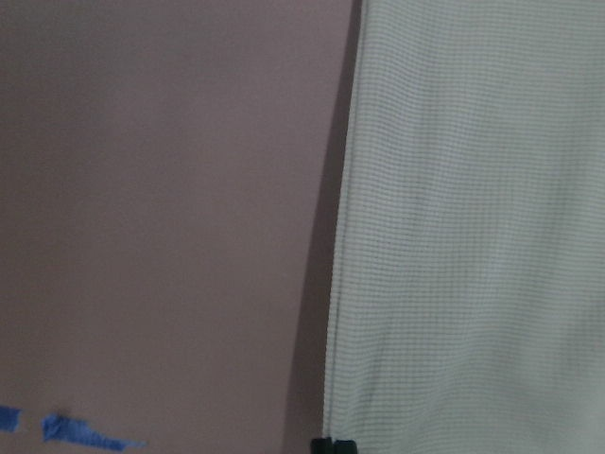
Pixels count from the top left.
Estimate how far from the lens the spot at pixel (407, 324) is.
6.9 in
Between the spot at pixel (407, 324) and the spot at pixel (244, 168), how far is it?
3.6 in
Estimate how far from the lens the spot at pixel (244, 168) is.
7.2 in
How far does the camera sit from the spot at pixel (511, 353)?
7.1 in
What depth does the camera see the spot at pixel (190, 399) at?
7.2 in
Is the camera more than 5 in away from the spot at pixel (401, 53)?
yes
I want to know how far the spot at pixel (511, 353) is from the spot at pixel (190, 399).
5.3 in
